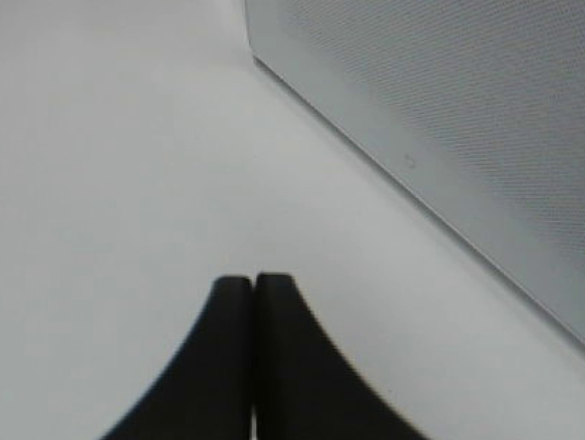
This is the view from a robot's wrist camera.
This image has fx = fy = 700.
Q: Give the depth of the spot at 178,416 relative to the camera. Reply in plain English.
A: The distance between the lens and the spot at 178,416 is 7.8 centimetres.
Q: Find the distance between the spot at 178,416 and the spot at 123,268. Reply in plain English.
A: Going straight from the spot at 178,416 to the spot at 123,268 covers 37.8 centimetres.
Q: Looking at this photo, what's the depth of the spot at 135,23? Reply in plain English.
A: The z-distance from the camera to the spot at 135,23 is 59.4 centimetres.
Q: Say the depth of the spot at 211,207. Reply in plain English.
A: The z-distance from the camera to the spot at 211,207 is 47.0 centimetres.
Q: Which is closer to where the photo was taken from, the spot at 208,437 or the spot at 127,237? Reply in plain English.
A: Comparing the spot at 208,437 and the spot at 127,237, the smaller distance from the camera belongs to the spot at 208,437.
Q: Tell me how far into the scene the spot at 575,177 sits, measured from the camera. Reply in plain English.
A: Seen from the camera, the spot at 575,177 lies at a depth of 32.5 centimetres.
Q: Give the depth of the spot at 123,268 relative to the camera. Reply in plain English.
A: The picture puts the spot at 123,268 at a depth of 44.4 centimetres.
